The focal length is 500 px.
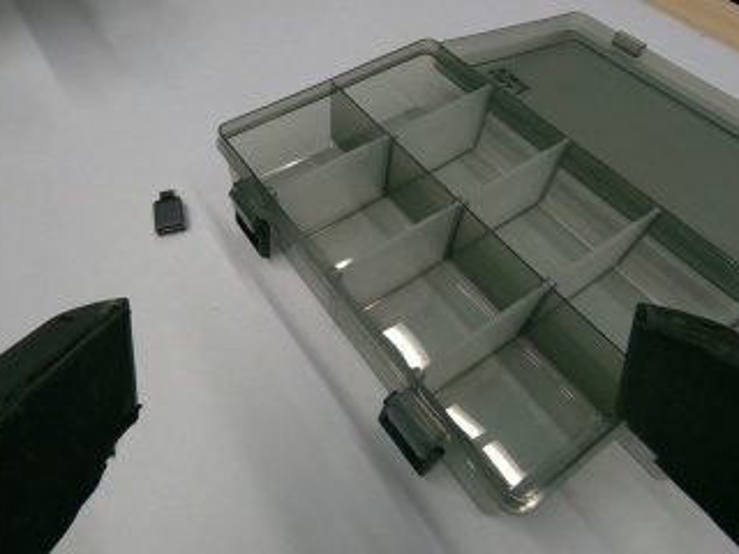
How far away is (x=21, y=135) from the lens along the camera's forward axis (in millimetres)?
281

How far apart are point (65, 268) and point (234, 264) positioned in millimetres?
83

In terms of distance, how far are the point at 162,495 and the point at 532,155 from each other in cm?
22.6

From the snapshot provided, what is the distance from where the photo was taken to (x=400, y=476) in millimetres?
189

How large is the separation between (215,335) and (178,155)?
0.388ft

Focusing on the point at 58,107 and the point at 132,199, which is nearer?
the point at 132,199

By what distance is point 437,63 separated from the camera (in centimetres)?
27.4

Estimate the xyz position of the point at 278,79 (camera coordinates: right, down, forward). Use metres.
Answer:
(-0.058, -0.126, 0.315)

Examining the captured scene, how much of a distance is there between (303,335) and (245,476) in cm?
6.2

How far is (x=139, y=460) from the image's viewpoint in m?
0.186

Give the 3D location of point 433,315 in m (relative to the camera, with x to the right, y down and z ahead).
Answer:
(0.028, 0.017, 0.227)

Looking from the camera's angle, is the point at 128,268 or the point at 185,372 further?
the point at 128,268

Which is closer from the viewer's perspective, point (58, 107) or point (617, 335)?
point (617, 335)

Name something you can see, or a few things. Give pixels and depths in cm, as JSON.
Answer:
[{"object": "box", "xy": [449, 231], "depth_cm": 22.2}, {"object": "adapter", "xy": [169, 213], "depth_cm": 24.4}]

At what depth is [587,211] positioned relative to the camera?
249 millimetres

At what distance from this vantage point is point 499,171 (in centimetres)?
27.5

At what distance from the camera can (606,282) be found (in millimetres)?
241

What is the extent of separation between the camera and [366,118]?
0.787 ft
